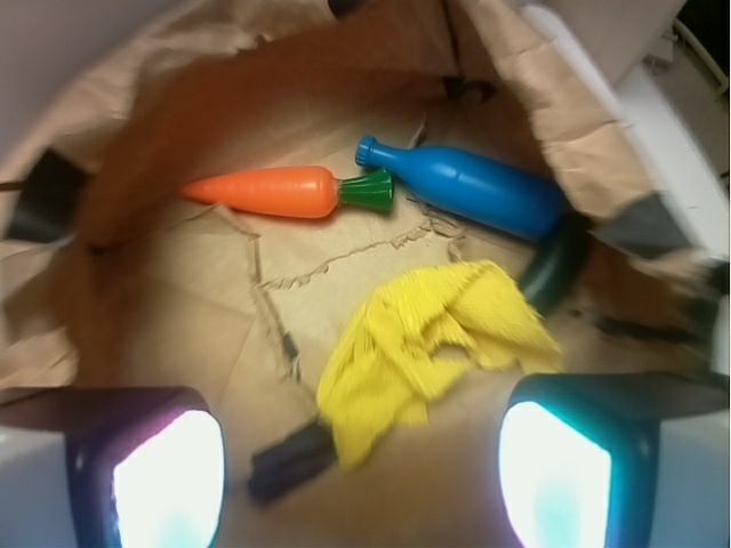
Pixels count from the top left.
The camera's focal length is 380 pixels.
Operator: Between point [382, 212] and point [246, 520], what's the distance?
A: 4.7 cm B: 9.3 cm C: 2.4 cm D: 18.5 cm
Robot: D
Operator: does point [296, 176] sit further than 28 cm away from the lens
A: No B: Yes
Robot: A
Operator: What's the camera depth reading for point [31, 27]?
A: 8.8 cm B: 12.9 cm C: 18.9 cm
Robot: B
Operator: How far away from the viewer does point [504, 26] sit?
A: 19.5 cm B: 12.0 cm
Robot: B
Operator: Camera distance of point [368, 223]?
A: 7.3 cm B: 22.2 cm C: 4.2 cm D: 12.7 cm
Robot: B
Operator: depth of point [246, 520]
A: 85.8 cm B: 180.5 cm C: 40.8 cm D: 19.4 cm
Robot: D
